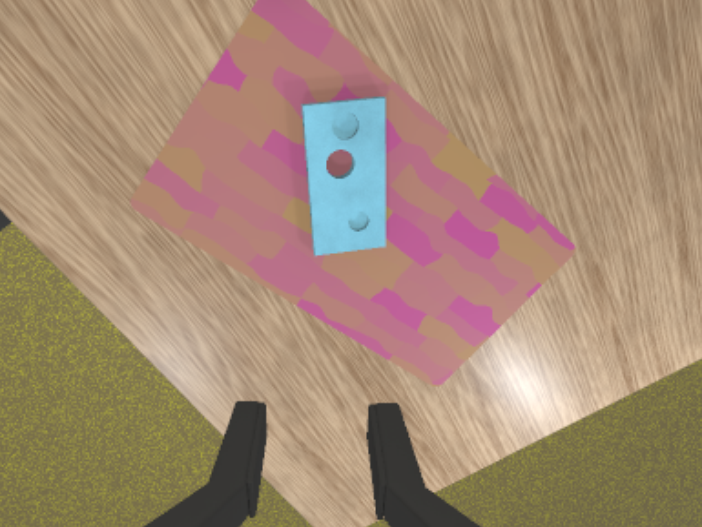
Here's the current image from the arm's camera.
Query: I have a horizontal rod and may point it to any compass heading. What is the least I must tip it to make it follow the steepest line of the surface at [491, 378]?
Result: approximately 0°
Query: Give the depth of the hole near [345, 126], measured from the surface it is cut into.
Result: approximately 0.6 cm
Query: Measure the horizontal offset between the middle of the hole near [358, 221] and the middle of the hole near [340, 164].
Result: approximately 6.3 cm
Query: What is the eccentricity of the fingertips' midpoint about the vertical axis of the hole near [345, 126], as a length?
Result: approximately 8.4 cm
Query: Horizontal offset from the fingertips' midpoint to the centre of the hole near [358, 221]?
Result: approximately 11.4 cm
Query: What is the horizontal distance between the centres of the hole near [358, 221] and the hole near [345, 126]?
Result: approximately 9.7 cm
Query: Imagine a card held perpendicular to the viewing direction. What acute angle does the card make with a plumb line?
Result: approximately 61°
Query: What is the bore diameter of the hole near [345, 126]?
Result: approximately 2.5 cm
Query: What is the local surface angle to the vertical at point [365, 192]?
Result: approximately 90°
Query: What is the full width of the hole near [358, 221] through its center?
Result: approximately 2.2 cm
